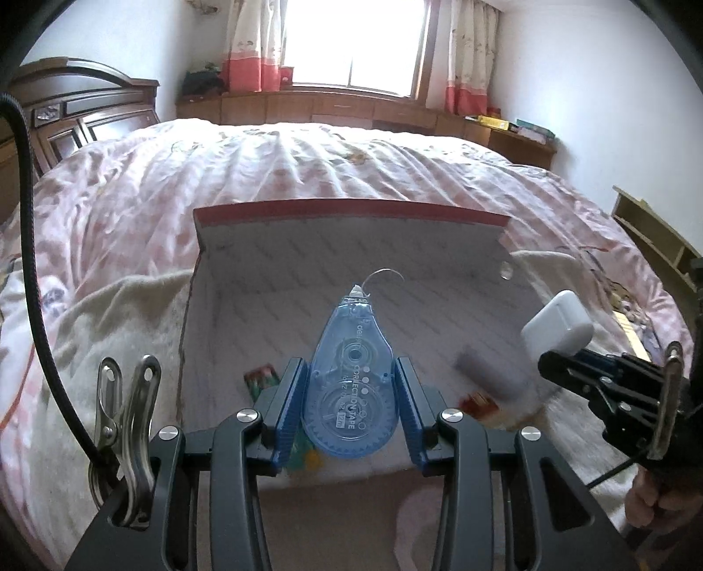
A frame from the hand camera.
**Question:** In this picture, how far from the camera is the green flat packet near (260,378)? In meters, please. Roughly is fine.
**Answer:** 0.17 meters.

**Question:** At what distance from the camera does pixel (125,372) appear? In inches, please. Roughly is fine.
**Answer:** 6 inches.

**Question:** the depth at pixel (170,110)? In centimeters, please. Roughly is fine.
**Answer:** 135 centimeters.

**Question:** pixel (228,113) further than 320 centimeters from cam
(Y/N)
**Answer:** N.

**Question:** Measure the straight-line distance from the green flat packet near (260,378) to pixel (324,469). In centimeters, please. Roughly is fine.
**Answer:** 7 centimeters.

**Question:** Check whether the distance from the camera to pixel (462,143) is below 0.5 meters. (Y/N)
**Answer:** N.

